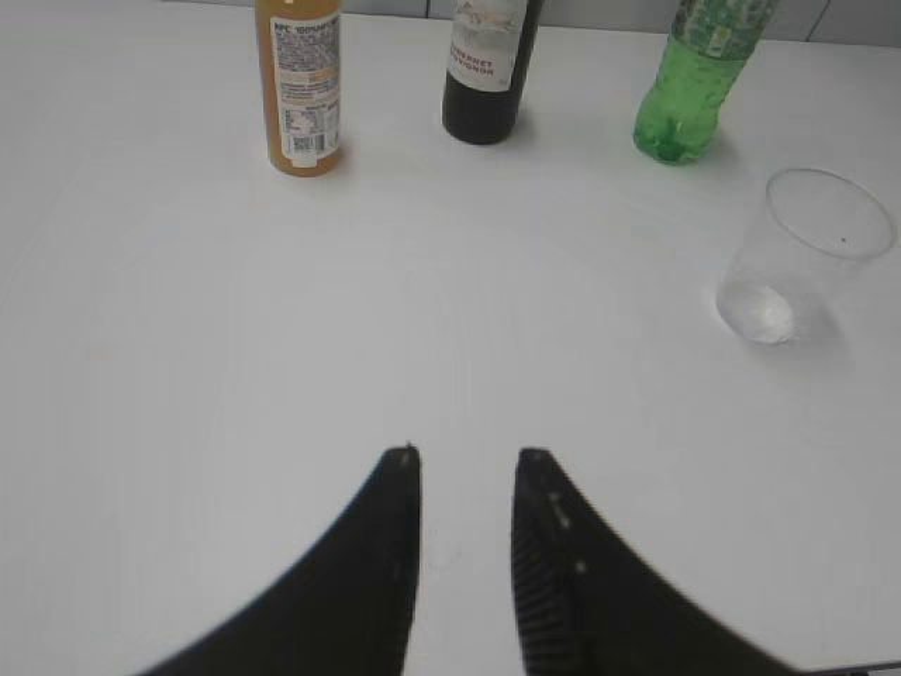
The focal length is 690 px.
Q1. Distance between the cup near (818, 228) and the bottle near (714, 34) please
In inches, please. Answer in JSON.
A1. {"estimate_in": 6.0}

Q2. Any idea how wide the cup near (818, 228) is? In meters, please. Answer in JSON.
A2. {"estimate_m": 0.061}

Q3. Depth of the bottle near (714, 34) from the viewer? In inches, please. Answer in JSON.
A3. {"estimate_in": 18.6}

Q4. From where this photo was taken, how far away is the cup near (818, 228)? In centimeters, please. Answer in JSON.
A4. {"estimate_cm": 41.8}

